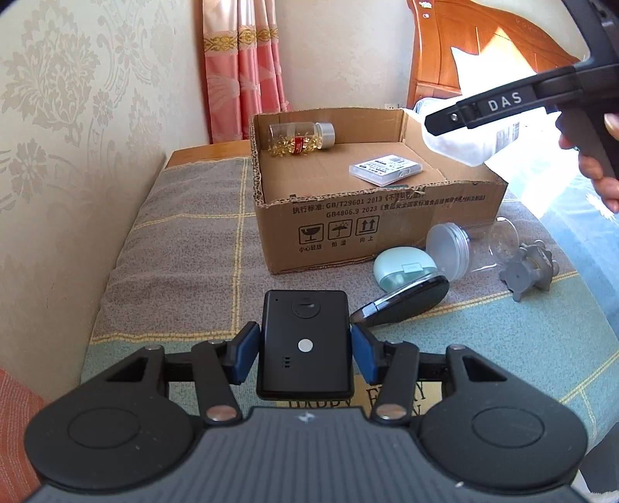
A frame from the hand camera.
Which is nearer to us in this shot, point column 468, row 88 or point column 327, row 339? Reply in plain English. The nearer one is point column 327, row 339.
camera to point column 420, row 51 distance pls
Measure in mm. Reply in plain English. The camera is 1006 mm from point column 420, row 51.
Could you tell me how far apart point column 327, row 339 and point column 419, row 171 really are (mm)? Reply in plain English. roughly 292 mm
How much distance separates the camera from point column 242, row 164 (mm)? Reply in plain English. That's 394 mm.
